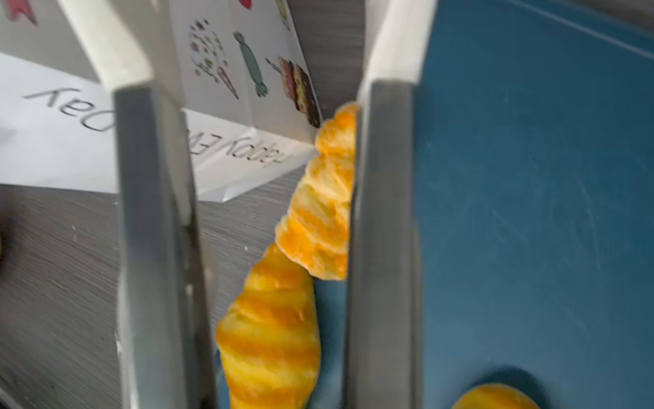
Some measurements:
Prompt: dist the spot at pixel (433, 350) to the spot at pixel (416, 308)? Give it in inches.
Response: roughly 10.7 inches

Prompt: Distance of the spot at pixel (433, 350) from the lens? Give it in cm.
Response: roughly 32.3 centimeters

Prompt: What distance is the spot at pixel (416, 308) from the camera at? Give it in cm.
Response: roughly 6.6 centimeters

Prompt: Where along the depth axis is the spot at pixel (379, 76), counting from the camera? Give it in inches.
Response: roughly 2.6 inches

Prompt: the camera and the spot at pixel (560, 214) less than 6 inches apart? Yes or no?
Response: no

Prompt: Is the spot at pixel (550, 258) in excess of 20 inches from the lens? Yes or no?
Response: no

